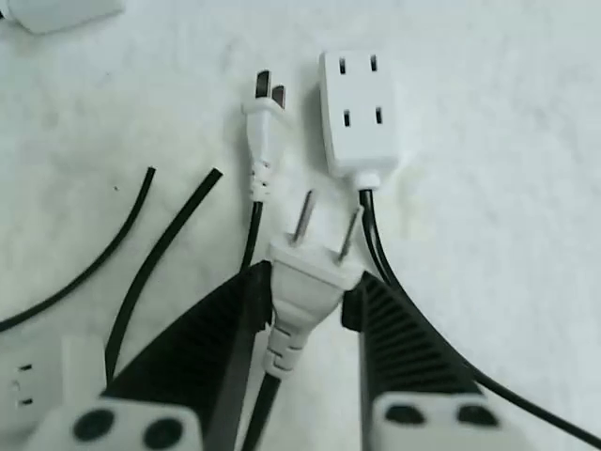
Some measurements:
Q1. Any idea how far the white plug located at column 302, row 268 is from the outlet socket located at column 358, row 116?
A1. 6.7 cm.

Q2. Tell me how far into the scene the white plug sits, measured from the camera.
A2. 12.1 cm.

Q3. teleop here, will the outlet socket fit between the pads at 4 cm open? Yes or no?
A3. Yes.

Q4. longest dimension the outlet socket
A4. 4.7 cm.

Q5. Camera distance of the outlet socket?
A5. 15.9 cm.

